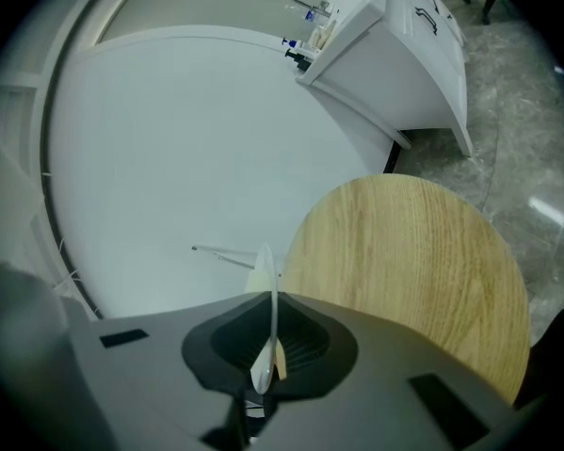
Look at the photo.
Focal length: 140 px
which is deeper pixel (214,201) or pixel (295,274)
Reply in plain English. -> Between pixel (214,201) and pixel (295,274), the more distant from the lens is pixel (214,201).
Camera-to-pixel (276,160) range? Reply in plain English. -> The image puts pixel (276,160) at a depth of 65.0 cm.
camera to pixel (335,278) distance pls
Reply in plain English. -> Pixel (335,278) lies at roughly 24.9 cm from the camera.
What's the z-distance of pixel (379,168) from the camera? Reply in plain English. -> Pixel (379,168) is at a depth of 75.5 cm.
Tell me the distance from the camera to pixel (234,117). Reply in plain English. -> Measured from the camera, pixel (234,117) is 52.8 cm away.
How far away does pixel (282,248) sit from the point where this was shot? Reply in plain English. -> From where the picture was taken, pixel (282,248) is about 88.0 cm away.
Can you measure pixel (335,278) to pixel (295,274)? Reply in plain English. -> Straight-line distance, pixel (335,278) to pixel (295,274): 18.7 cm.
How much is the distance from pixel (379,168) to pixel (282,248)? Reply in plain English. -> From pixel (379,168) to pixel (282,248) it is 79.6 cm.
